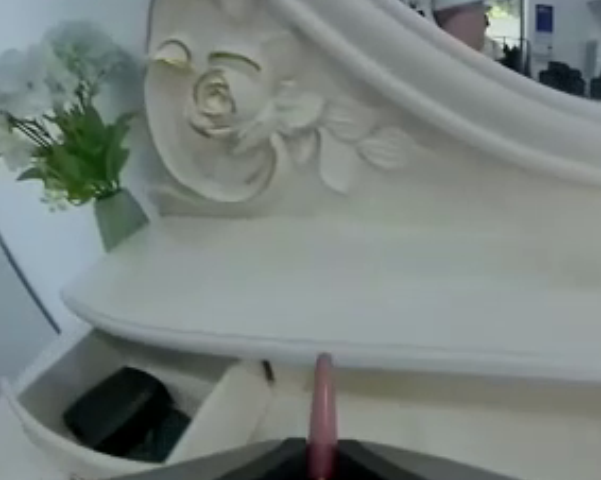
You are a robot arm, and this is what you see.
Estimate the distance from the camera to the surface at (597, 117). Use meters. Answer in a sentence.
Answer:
From the lens, the surface at (597, 117) is about 0.140m away.
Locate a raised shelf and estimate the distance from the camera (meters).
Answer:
(485, 328), 0.134m
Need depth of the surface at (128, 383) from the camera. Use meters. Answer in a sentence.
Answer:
The camera sees the surface at (128, 383) at a depth of 0.194m.
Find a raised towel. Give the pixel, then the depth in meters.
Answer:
I'd need a view that shows the raised towel, and this one doesn't.
